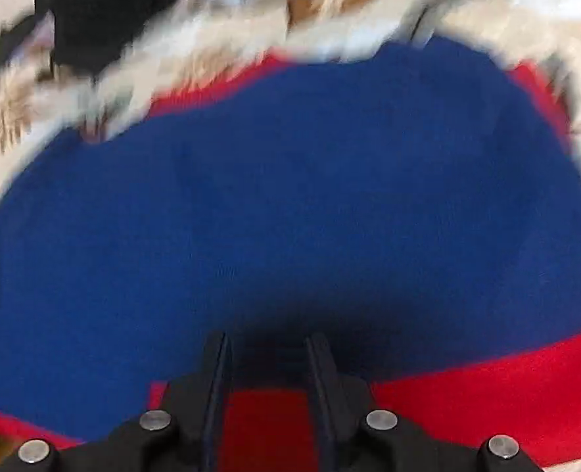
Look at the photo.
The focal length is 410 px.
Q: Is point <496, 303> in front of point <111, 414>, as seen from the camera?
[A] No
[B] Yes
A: [B]
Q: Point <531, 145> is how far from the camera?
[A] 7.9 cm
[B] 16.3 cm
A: [B]
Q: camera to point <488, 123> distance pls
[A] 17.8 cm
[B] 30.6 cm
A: [A]
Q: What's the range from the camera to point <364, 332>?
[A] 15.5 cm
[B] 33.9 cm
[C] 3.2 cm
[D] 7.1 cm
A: [A]
